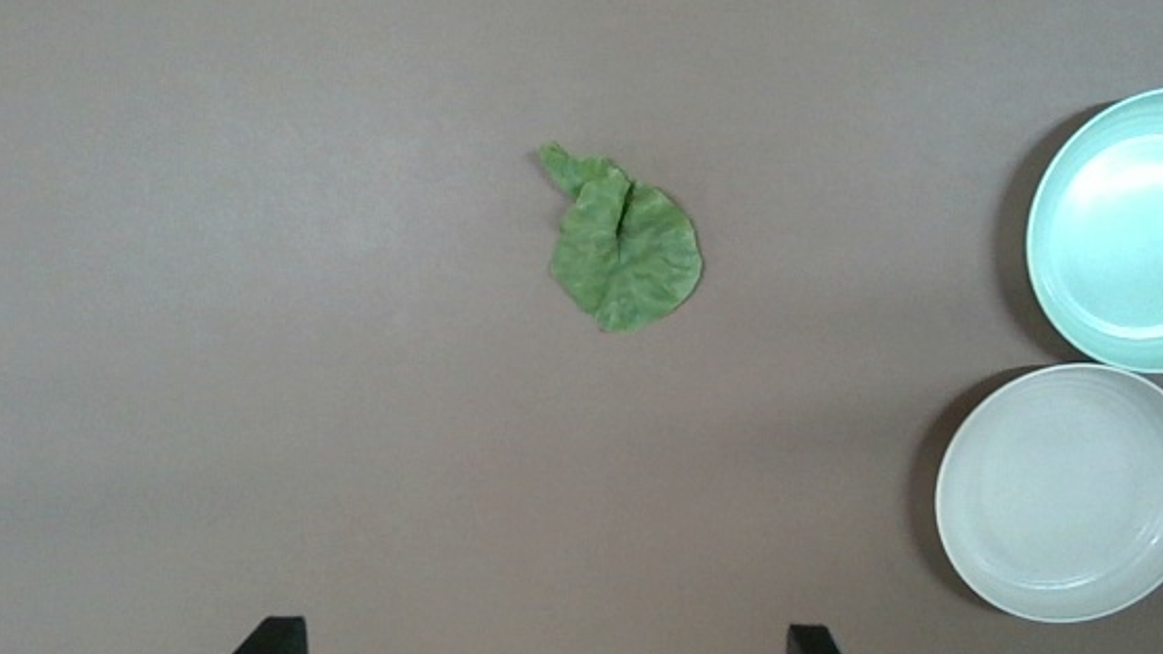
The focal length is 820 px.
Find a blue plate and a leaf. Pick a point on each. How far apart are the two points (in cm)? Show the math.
Blue plate: at (1145, 233), depth ≈ 58.0 cm
Leaf: at (627, 254), depth ≈ 59.1 cm
Difference across the image ≈ 37.3 cm
Depth difference = 59.1 - 58.0 = 1.1 cm
Straight-line distance = √(difference across the image² + depth difference²) = √(37.3² + 1.1²) = 37.3 cm
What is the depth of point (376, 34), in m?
0.576
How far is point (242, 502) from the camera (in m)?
0.629
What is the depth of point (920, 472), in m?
0.615
